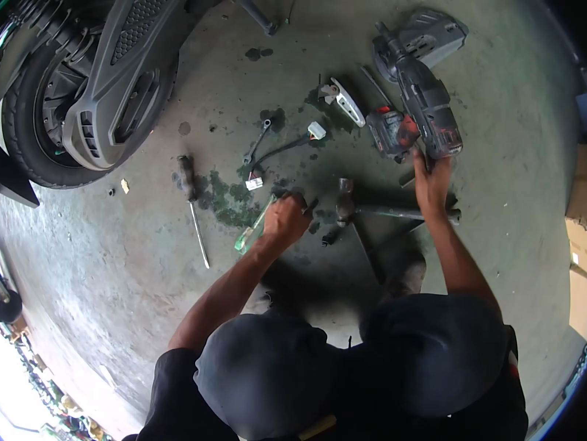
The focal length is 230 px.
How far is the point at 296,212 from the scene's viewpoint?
0.43m

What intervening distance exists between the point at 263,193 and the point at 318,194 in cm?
13.2

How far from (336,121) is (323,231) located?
267 mm

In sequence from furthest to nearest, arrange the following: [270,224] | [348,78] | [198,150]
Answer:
1. [198,150]
2. [348,78]
3. [270,224]

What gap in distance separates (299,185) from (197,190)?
264 millimetres

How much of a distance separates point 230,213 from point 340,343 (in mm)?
490

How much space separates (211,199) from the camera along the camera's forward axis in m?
0.55

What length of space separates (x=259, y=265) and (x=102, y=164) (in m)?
0.34

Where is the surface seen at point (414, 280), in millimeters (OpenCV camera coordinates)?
(306, 149, 494)

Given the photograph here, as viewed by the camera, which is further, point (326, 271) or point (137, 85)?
point (326, 271)

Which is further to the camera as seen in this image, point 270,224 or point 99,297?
point 99,297

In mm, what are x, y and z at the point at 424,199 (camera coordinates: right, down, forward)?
(226, -35, 340)

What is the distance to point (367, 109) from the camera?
0.47 meters

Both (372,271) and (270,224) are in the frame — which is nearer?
(270,224)

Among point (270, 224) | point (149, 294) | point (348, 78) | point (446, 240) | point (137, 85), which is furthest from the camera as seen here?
point (149, 294)

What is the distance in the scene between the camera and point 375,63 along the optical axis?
0.45m

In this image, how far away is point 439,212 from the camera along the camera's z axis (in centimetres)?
32.7

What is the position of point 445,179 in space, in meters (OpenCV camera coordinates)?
(0.268, -0.070, 0.325)

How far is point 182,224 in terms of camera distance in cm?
57.4

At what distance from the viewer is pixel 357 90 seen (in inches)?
18.58

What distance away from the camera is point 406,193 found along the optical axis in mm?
509

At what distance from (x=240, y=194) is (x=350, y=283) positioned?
14.30 inches

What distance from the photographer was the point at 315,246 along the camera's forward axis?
1.821 feet
